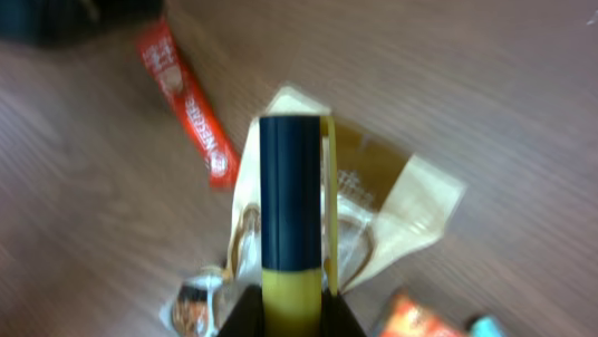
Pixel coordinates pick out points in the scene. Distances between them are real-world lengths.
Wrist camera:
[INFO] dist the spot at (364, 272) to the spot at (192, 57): 9.0 in.
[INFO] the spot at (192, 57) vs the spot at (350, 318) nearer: The spot at (350, 318).
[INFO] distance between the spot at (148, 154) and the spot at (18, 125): 6.0 in.
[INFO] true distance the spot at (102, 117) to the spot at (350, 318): 13.1 in.
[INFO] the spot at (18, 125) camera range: 14.0 in.
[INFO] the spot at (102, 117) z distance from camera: 13.1 in.
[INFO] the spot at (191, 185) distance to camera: 12.2 in.
